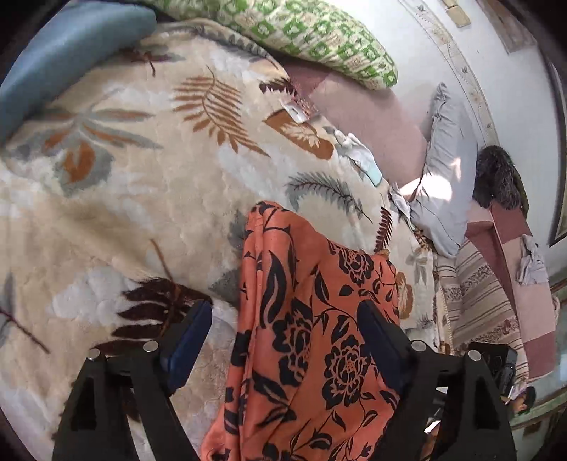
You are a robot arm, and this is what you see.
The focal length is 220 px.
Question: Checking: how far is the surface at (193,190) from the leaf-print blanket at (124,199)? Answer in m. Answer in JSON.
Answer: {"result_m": 0.066}

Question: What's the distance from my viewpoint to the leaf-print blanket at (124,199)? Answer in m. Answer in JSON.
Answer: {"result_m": 0.134}

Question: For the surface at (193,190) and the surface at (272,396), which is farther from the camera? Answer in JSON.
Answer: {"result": "surface at (193,190)"}

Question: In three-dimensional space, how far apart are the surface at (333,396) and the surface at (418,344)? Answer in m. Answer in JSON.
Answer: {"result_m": 0.109}

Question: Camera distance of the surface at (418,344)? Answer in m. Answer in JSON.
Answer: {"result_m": 0.068}

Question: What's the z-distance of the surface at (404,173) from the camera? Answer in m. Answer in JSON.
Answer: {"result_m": 0.579}

